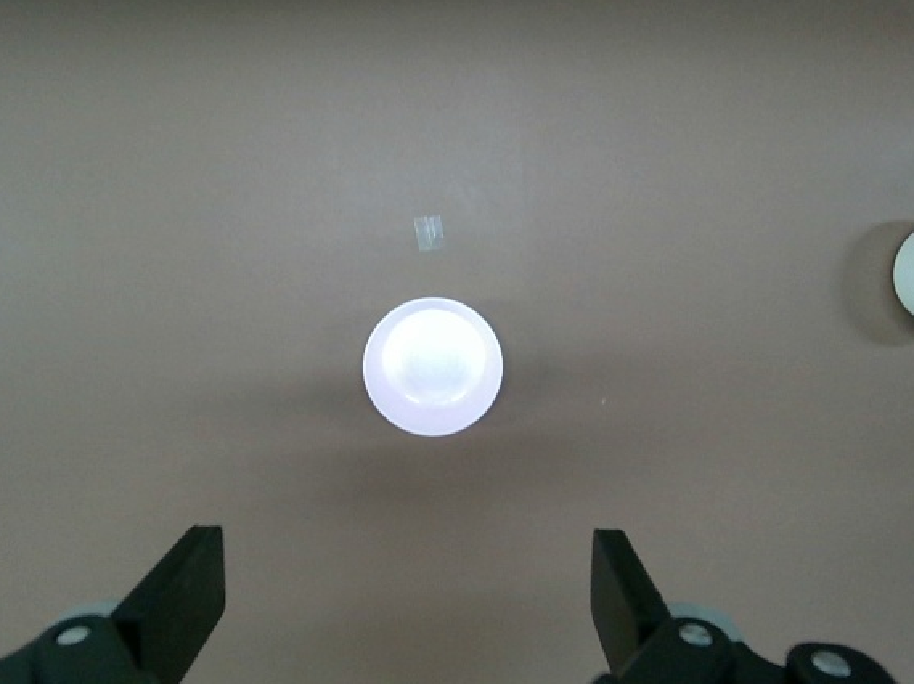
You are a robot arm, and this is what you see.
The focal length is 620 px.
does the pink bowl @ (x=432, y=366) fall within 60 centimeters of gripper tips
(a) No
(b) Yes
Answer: (b) Yes
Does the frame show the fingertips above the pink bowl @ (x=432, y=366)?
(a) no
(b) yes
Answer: (a) no
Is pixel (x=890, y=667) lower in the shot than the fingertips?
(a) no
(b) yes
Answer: (b) yes
